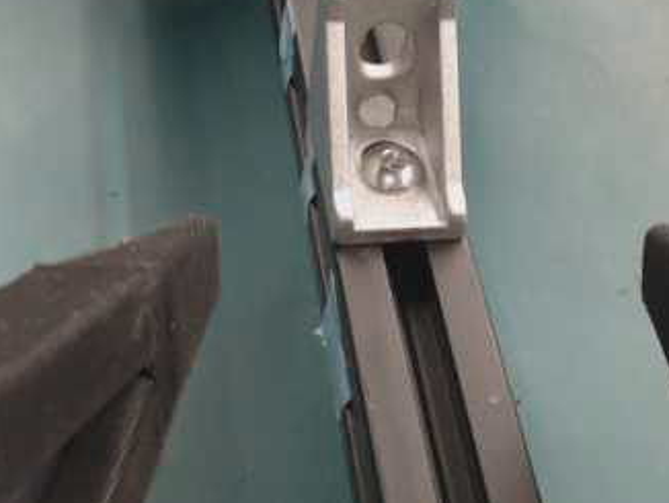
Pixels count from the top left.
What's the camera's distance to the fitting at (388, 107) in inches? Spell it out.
eight inches
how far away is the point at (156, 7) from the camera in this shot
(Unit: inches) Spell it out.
eleven inches
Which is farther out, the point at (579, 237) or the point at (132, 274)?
the point at (579, 237)
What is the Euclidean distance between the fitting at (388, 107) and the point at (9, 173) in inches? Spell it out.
three inches
